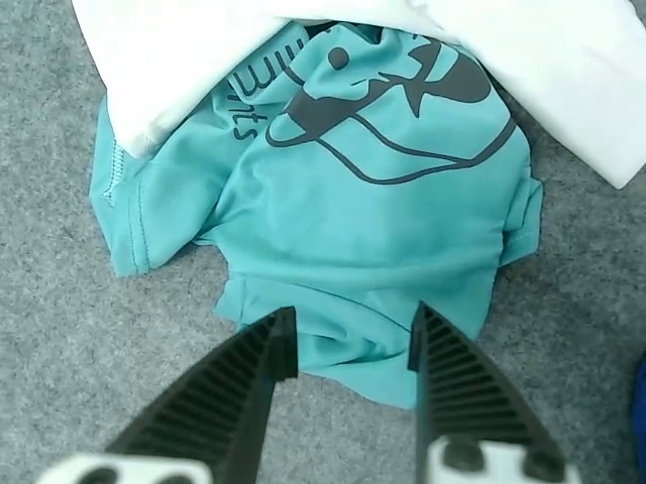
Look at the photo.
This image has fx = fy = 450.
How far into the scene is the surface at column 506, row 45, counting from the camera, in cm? Around 22.0 centimeters.
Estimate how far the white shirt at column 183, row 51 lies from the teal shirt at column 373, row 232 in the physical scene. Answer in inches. Roughly 4.9 inches.
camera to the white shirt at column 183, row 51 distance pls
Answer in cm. About 21.5 centimeters from the camera.
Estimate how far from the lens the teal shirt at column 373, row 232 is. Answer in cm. It's about 21.5 centimeters away.
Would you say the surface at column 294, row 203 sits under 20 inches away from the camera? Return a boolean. true
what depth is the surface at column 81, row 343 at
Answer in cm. Looks like 25.9 centimeters.
